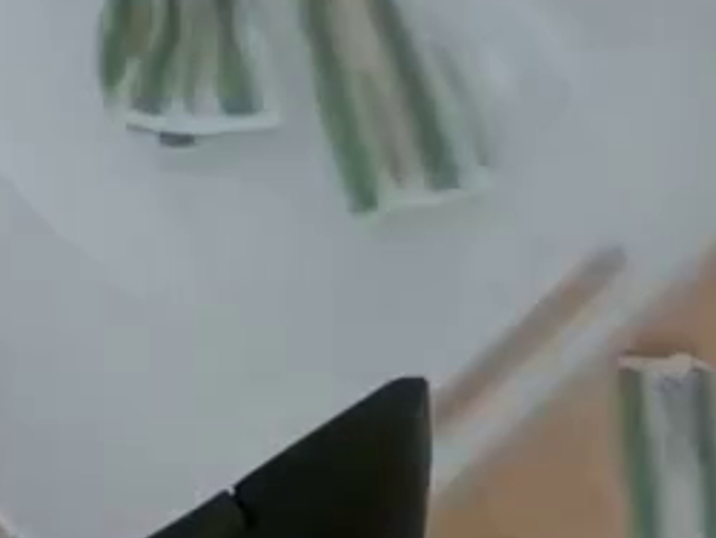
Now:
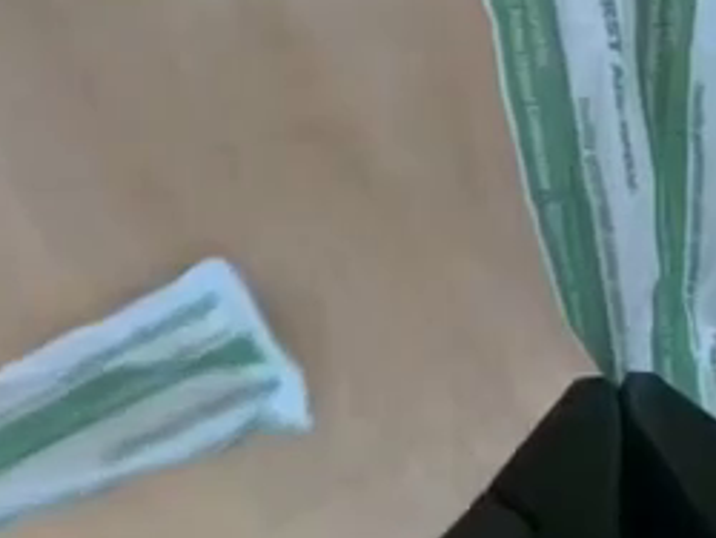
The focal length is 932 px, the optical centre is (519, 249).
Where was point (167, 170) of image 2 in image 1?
[496, 500]
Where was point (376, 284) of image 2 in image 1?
out of view
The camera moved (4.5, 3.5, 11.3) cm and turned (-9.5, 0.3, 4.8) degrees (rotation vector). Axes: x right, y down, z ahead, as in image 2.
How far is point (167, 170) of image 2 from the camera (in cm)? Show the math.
Match in image 1: (496, 500)
Lens distortion: small
Without the rotation = (496, 500) rotated by (9.5, -0.3, -4.8) degrees = (506, 341)
Shift in x = 506 - 167 = 339 px
Pixels from centre = 506 - 519 = -13 px
Depth = (focal length · move right - pixels from centre · move ahead) / shift = (932 · 4.5 - (-13) · 11.3) / 339 = (4194 - (-146.9)) / 339 = 4340.9 / 339 = 12.8 cm
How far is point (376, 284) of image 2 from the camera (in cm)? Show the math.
Match in image 1: out of view, so can't triangulate
Depth by eye ≈ 13.7 cm
